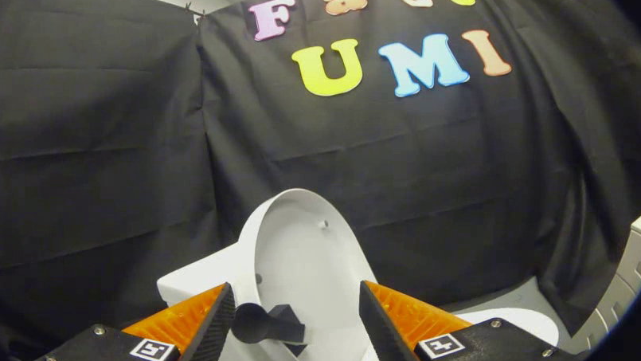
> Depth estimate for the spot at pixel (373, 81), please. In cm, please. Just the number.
112.4
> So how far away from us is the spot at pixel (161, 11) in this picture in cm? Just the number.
98.3
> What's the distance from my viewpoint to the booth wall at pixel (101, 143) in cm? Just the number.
68.1
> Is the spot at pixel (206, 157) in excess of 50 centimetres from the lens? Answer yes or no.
Yes.
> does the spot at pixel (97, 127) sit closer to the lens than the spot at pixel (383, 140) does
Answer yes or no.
Yes.
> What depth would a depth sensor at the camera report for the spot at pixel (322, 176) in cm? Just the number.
113.0
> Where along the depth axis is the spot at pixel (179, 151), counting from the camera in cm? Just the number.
98.2
